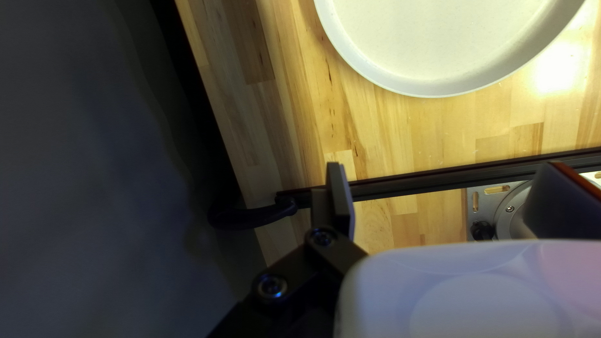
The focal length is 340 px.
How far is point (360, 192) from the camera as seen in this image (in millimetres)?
419

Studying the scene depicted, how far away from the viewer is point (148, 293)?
390 mm

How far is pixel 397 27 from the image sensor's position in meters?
0.335

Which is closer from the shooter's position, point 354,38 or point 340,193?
point 340,193

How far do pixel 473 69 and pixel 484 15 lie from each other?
0.050 m

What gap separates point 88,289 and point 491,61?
17.95 inches

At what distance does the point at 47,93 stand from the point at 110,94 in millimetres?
77

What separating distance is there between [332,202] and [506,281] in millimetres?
58

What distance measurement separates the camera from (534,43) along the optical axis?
1.052 ft

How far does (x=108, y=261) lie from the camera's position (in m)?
0.345

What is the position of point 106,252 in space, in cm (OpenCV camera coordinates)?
(-19.9, 7.7, 34.4)

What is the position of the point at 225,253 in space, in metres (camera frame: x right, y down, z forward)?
(-0.126, 0.128, 0.561)

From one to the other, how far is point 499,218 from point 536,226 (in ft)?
1.035

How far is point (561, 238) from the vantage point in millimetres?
128

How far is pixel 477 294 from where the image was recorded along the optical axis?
0.067 metres

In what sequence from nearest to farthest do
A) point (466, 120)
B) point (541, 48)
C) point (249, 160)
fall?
point (541, 48), point (466, 120), point (249, 160)

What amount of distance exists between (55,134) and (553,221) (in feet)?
1.238

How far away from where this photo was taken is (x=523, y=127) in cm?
37.0

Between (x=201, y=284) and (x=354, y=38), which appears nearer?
(x=354, y=38)

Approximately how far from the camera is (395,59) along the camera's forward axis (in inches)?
13.74

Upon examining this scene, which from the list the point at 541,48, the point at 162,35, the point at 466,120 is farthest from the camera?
the point at 162,35

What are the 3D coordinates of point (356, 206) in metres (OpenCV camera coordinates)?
(0.074, 0.039, 0.442)
